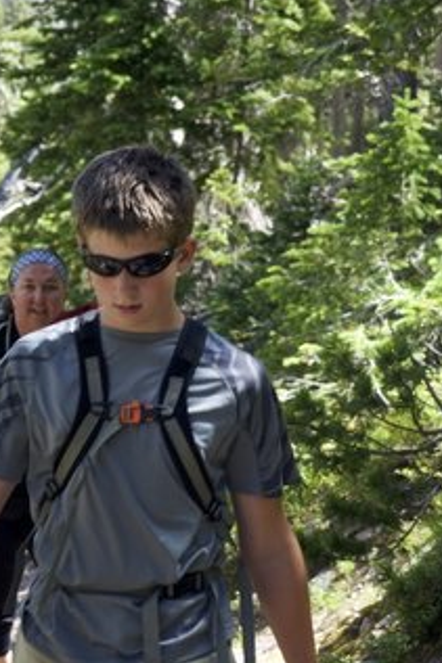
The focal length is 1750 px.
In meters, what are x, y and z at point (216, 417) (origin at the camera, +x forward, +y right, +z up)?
(3.56, -0.01, -0.18)

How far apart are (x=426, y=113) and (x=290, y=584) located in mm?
15208

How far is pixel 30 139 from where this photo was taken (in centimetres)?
2020

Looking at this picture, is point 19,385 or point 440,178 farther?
point 440,178

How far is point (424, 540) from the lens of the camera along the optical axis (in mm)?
10208

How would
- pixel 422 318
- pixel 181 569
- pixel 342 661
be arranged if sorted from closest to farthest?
1. pixel 181 569
2. pixel 342 661
3. pixel 422 318

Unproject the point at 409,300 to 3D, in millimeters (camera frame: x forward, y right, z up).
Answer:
(10694, 1150, 192)

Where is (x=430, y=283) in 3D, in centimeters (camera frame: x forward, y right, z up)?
(1087, 130, 30)

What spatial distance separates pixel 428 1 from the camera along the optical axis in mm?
10423

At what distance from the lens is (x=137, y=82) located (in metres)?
19.2

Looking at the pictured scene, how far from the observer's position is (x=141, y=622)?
3509mm

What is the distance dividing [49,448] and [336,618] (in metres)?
8.09

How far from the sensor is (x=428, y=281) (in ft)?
36.8

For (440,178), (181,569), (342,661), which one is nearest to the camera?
(181,569)

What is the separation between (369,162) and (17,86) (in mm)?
10163

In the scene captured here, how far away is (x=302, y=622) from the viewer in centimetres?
371

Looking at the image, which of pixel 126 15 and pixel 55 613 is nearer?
pixel 55 613

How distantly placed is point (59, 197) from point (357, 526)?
12325 mm

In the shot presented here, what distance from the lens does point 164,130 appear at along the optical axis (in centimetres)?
1954

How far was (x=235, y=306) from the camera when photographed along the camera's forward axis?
1843 cm

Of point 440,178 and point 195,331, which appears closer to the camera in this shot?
point 195,331

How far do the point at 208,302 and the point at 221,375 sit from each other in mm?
16132

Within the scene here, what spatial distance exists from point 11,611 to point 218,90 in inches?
560
